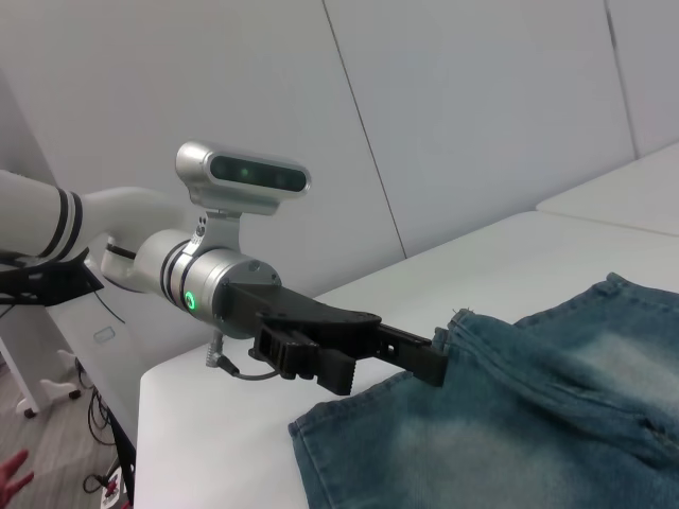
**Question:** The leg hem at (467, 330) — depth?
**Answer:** About 0.572 meters.

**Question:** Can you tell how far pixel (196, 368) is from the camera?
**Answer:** Somewhere near 0.795 meters.

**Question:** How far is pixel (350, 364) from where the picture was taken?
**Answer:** The depth is 0.342 meters.

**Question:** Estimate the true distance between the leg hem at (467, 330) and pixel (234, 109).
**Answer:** My estimate is 0.456 meters.

